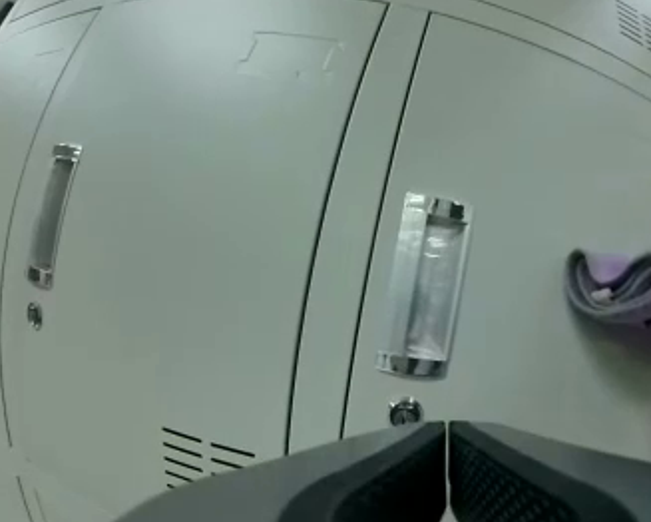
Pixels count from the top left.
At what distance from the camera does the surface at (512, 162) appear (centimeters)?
15.9 cm.
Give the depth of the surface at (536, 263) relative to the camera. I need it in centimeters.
15.1 cm from the camera.
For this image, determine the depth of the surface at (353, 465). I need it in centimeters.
The camera is 7.2 cm from the surface at (353, 465).
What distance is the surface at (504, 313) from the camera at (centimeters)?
15.3 cm, roughly.
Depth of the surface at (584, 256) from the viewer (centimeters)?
The camera is 13.7 cm from the surface at (584, 256).
